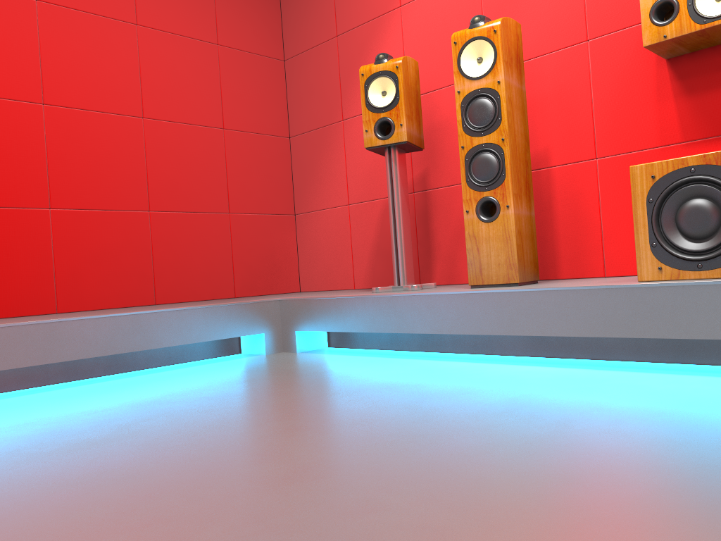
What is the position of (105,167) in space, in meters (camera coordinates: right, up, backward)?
(-1.29, 0.52, -3.17)

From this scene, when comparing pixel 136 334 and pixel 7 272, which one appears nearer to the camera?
pixel 136 334

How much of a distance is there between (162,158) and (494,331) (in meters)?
2.17

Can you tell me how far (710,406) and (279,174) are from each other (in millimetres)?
3052

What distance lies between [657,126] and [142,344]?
7.16ft

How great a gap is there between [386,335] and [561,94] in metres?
1.30

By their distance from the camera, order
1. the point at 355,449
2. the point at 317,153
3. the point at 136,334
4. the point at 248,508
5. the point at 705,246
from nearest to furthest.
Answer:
the point at 248,508
the point at 355,449
the point at 705,246
the point at 136,334
the point at 317,153

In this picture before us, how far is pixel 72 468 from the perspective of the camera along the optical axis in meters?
1.20

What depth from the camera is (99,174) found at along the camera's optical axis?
3147 millimetres

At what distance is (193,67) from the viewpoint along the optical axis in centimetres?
357

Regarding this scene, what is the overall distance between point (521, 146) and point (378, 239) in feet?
4.13

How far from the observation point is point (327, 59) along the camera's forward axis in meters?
3.76

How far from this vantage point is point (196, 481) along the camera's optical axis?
106cm

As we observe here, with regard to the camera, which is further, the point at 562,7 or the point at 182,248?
the point at 182,248

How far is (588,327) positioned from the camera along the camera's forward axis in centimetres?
186

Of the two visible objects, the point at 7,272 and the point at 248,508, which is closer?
the point at 248,508

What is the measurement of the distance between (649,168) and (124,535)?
1.72 m

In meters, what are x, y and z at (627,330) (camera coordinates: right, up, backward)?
(0.76, -0.17, -1.78)

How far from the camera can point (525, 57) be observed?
284cm

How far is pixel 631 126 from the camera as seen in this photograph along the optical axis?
2.52 m

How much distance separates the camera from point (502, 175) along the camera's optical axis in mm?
2334

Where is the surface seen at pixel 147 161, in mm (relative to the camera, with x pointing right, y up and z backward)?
(-1137, 581, -3334)

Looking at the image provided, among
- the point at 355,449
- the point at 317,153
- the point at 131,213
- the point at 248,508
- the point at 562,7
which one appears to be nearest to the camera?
the point at 248,508
